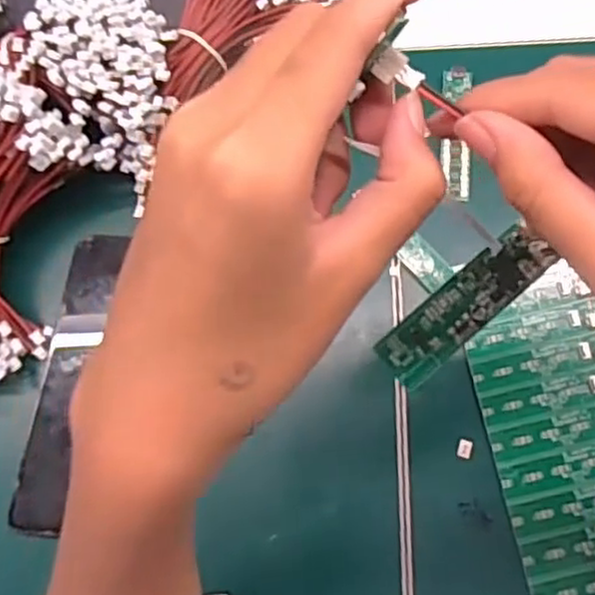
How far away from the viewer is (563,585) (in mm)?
348

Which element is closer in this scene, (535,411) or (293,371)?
(293,371)

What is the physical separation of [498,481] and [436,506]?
3.4 cm

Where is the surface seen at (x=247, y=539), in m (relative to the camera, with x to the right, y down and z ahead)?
(-0.022, 0.117, 0.380)

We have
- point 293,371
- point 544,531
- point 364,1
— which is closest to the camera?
point 364,1

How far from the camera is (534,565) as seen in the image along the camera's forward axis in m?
0.353

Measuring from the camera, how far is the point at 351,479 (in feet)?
1.254

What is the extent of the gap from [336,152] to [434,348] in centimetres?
9.9

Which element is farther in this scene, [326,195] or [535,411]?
[535,411]

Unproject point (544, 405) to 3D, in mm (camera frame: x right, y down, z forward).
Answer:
(129, 56, 364)

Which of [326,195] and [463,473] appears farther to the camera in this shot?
[463,473]

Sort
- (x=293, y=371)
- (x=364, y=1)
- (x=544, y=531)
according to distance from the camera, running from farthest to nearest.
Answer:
1. (x=544, y=531)
2. (x=293, y=371)
3. (x=364, y=1)

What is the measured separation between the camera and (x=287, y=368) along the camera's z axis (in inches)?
7.13

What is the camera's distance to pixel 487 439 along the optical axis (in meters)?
0.369

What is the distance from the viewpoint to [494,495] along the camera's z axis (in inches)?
14.34

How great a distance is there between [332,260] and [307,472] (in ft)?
0.769

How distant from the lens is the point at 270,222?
153mm

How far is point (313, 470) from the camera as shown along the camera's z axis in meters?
0.386

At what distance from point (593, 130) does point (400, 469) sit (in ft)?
0.844

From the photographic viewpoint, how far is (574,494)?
35.4 cm

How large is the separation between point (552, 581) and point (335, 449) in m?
0.122

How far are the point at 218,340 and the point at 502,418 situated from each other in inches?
9.49

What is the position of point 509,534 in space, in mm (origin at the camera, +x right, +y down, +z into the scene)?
(107, 115, 359)
